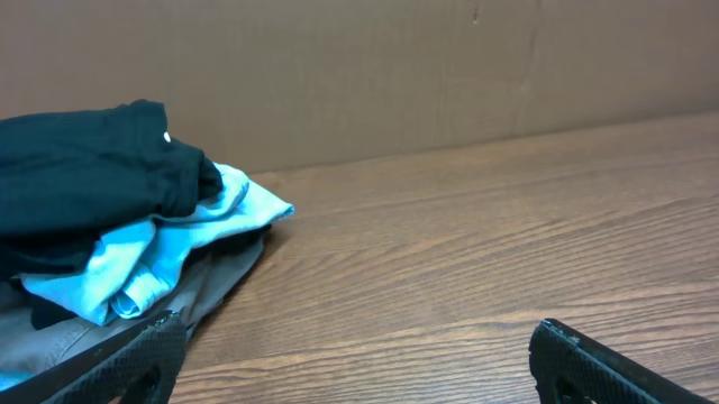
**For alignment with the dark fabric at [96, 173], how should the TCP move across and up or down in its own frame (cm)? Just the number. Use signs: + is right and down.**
-20.1, 2.8

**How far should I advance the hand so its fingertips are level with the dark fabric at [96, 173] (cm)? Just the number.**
18.4

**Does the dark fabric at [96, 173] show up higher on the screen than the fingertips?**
yes

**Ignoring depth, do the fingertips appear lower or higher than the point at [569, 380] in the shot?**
higher

